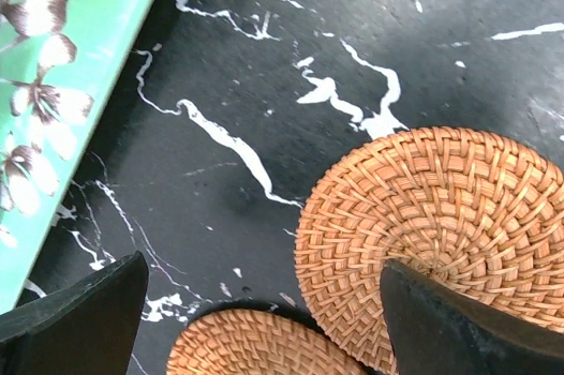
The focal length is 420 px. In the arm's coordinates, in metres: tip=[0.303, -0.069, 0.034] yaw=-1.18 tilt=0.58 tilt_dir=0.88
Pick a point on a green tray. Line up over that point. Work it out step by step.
Green tray: pixel (54, 53)
Going straight down, the gripper lands at: (278, 244)
Error right in the image ≈ -0.092 m
Error up in the image ≈ 0.071 m
Image right, in the arm's axes = (cos(yaw), sin(yaw)) = (cos(-1.18), sin(-1.18)) = (0.381, -0.925)
Image up, in the arm's axes = (-sin(yaw), cos(yaw)) = (0.925, 0.381)
Move = error right × image right + error up × image up = -0.092 × (0.381, -0.925) + 0.071 × (0.925, 0.381) = (0.031, 0.112) m
New position = tip + move = (0.303, -0.069) + (0.031, 0.112) = (0.334, 0.043) m
Length of the move = √(0.031² + 0.112²) = 0.116 m
Lined up to begin with (within 0.02 m)? 0.116 ≥ 0.02, so no
